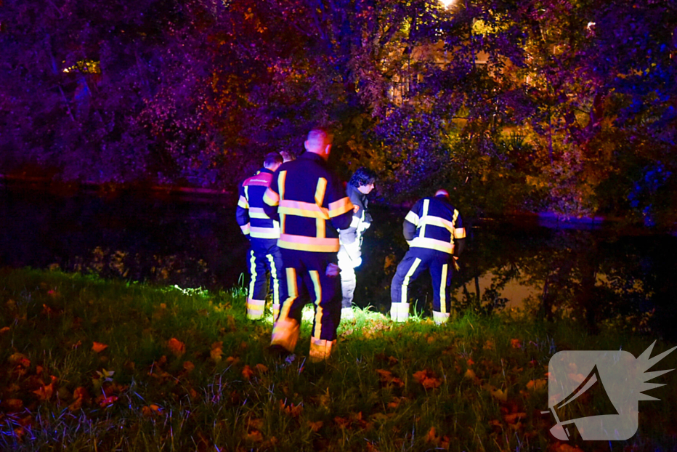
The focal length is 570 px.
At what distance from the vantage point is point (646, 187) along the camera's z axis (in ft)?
56.0

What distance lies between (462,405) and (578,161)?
53.5 feet

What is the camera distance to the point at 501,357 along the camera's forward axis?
4.69 meters

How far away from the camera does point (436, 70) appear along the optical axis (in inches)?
692

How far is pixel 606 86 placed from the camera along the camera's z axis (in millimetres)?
15484

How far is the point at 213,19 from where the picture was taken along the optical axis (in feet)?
74.0

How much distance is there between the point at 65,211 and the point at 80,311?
1822 cm

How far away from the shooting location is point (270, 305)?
273 inches

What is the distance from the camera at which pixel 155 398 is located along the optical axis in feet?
11.7

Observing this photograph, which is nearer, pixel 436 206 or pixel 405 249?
pixel 436 206

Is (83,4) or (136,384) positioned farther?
(83,4)

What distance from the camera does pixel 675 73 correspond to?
12184mm

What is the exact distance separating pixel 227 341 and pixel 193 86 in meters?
18.2

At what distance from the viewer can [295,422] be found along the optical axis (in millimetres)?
3308

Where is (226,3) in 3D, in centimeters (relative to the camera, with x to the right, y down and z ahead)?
(-444, -879, 2262)

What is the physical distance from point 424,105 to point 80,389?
1532cm

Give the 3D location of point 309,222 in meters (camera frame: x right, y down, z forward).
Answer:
(-0.23, -0.03, 4.42)

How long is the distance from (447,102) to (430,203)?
1171 cm

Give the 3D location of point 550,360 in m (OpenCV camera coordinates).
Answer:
(1.72, 1.09, 4.63)

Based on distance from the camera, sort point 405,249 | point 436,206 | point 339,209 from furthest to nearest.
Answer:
point 405,249 → point 436,206 → point 339,209

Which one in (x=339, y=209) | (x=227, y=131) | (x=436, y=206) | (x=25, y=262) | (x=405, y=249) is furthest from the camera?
(x=227, y=131)

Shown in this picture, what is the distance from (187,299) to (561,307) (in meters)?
6.42

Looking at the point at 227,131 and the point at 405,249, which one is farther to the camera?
the point at 227,131
